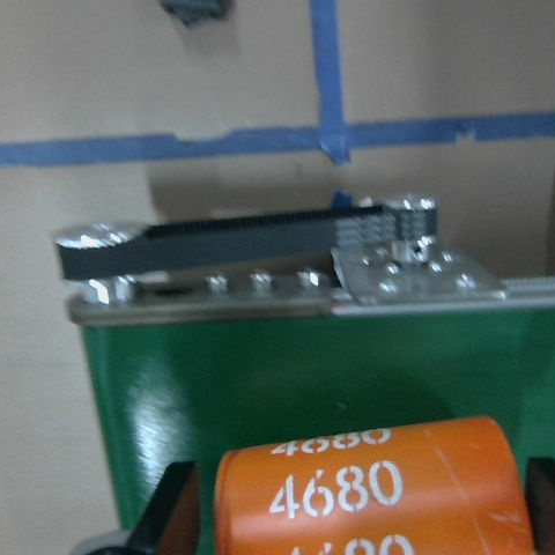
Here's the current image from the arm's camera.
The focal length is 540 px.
### how much left or right till im lined up with the orange cylinder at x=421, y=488
Report lengths in centimetres. Tell me briefly.
That's 1.4 centimeters to the right.

### From the camera, how far is the orange cylinder (centimetres)? Tell me briefly.
Somewhere near 13.4 centimeters.

